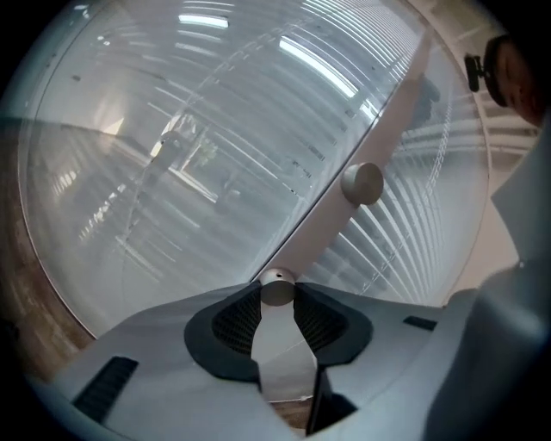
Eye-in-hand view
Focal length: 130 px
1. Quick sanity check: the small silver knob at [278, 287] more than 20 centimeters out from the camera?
No.
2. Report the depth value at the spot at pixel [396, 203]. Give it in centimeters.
Approximately 16.0 centimeters.
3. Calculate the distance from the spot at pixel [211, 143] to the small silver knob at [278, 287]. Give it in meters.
Approximately 0.152 meters.
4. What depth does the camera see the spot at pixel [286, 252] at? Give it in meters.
Approximately 0.107 meters.
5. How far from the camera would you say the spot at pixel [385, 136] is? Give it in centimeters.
Approximately 9.3 centimeters.
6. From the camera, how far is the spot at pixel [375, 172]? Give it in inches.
Approximately 4.1 inches.
